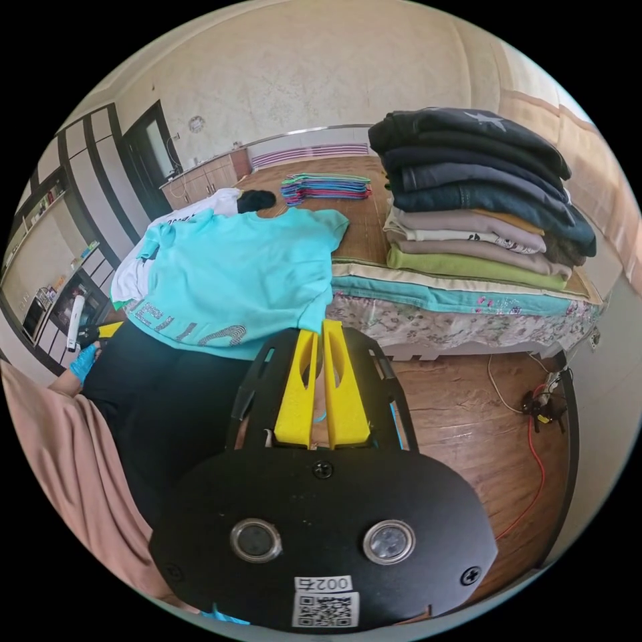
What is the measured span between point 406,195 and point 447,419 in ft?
3.091

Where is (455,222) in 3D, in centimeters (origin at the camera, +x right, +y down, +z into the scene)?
(27.6, -21.3, 29.8)

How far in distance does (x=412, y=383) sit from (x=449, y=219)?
77.3 centimetres

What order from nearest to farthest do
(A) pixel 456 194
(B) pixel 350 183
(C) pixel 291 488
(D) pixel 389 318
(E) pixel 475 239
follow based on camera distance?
(C) pixel 291 488, (A) pixel 456 194, (E) pixel 475 239, (D) pixel 389 318, (B) pixel 350 183

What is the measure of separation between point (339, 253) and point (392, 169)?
0.803 ft

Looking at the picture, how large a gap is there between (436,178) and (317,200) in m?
0.662

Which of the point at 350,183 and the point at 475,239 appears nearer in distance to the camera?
the point at 475,239

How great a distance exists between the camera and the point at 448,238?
0.341 meters

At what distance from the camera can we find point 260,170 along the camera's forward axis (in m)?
1.825

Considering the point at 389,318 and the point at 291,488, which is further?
the point at 389,318

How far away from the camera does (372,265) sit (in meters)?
0.437

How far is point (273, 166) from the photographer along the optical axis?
6.098 feet

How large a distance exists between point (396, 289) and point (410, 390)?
629 millimetres

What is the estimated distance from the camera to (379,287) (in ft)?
1.409

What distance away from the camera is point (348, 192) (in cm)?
70.0

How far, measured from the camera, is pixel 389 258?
0.421m

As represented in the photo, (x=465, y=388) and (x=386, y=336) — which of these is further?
(x=465, y=388)

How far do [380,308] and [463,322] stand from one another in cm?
27.5

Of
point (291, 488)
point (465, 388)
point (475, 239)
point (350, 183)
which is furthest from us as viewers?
point (465, 388)

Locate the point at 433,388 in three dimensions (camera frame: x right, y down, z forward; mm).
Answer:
(557, 323, 814)

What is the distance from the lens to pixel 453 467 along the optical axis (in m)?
0.585

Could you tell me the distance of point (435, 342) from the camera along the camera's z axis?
575 mm

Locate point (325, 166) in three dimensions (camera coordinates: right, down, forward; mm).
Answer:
(21, -1489, 1391)
